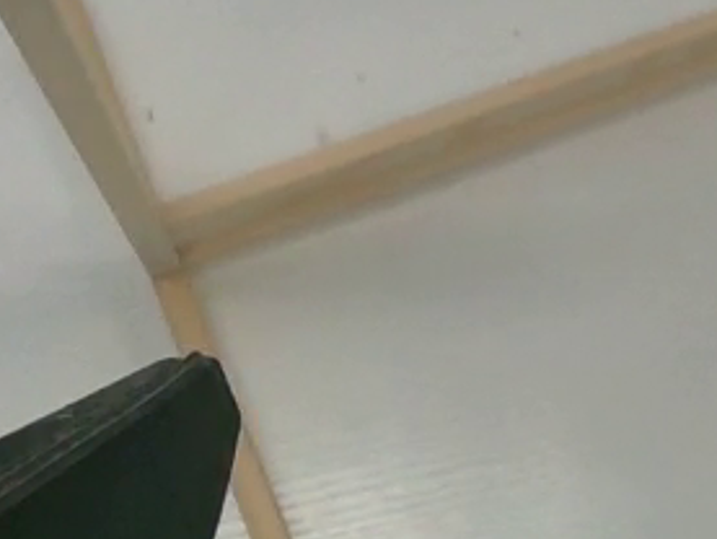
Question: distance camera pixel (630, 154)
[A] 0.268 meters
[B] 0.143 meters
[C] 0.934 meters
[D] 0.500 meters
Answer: D

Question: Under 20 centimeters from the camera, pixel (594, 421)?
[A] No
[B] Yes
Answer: A

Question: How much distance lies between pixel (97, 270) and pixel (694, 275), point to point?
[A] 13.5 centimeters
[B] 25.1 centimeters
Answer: B

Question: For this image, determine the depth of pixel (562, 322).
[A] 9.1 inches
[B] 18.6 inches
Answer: B

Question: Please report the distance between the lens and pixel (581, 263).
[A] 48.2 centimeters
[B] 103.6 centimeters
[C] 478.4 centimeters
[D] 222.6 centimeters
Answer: A

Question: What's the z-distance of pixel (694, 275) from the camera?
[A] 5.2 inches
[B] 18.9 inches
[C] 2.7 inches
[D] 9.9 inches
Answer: B

